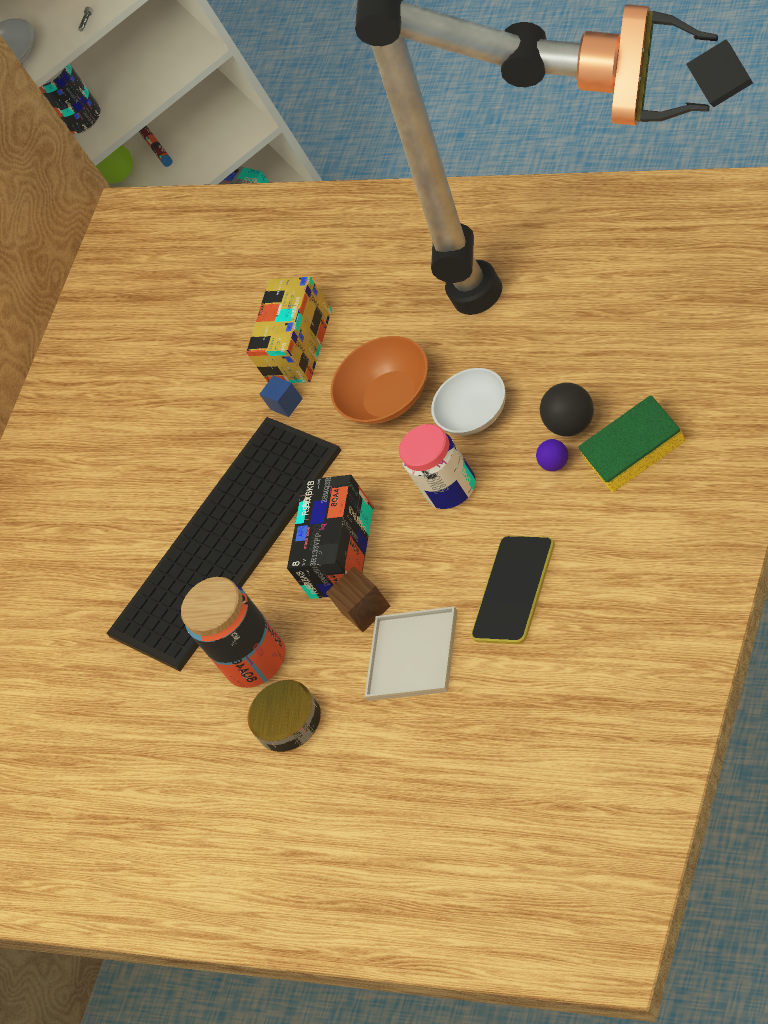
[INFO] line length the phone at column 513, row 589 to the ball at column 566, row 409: 24 centimetres
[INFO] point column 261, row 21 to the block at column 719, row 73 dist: 201 centimetres
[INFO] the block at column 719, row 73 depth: 355 centimetres
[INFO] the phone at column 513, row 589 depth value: 363 centimetres
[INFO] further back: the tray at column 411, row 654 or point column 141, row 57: point column 141, row 57
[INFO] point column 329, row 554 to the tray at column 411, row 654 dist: 16 centimetres
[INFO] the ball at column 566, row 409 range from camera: 369 centimetres
